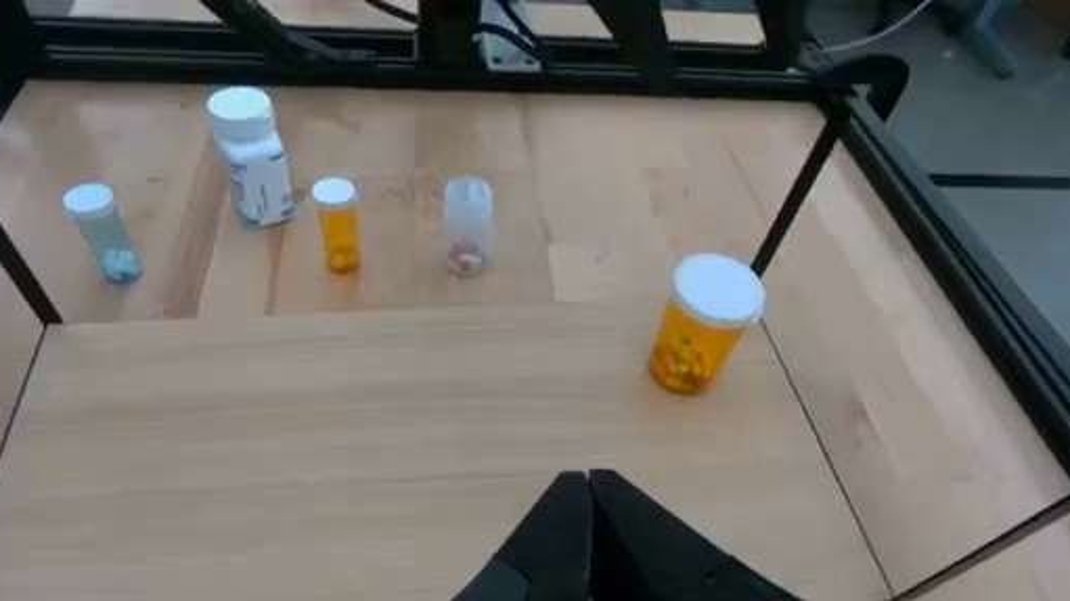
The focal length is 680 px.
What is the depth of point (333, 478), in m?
0.319
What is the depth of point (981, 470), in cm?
41.6
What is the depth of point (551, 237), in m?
0.508
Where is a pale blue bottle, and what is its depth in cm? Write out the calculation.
Pixel: (88, 199)
Edges: (81, 184), (124, 284)
Size in the image = sqrt((124 - 81)^2 + (284 - 184)^2) = 109 px
Physical size: about 6.6 cm
Distance = focal length * physical size / size in the image = 680 * 6.6 / 109 = 41.2 cm
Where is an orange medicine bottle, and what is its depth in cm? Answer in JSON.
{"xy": [717, 304], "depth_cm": 32.2}
